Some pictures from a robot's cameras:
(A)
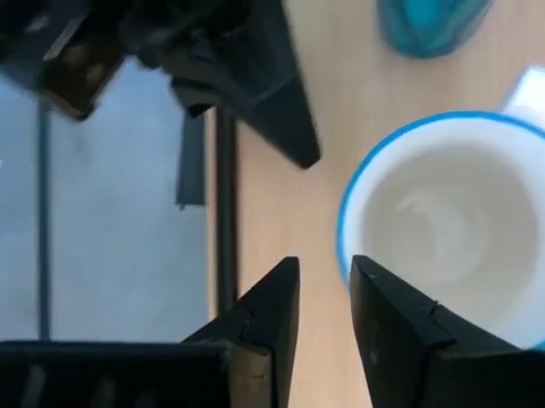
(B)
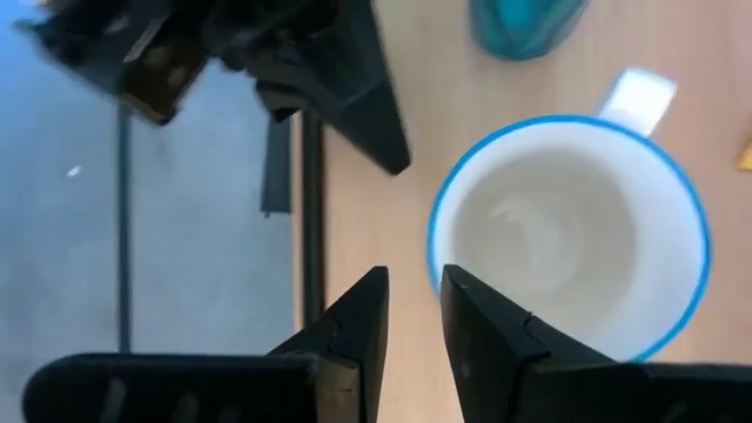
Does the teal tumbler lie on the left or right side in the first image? Right
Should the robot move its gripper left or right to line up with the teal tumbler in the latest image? Right
